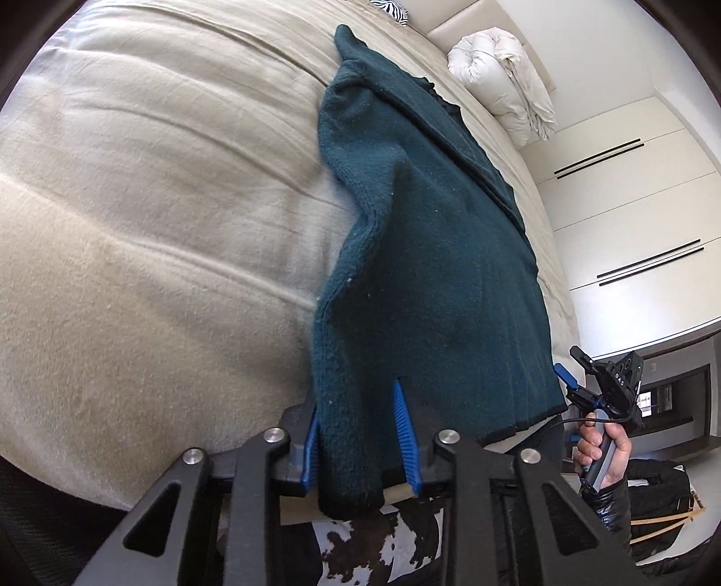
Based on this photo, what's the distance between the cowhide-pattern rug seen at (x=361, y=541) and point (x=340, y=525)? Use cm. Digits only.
2.7
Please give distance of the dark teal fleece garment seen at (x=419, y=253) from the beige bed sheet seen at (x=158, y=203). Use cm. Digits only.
15.3
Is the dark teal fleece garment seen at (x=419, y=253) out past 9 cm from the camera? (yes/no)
yes
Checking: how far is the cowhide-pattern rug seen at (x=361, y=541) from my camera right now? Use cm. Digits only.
17.3
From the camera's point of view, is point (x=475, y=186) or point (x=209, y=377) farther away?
point (x=475, y=186)
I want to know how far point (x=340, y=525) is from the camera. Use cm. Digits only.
17.5
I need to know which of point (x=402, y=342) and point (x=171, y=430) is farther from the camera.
point (x=402, y=342)
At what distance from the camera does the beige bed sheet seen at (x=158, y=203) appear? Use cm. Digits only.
7.8
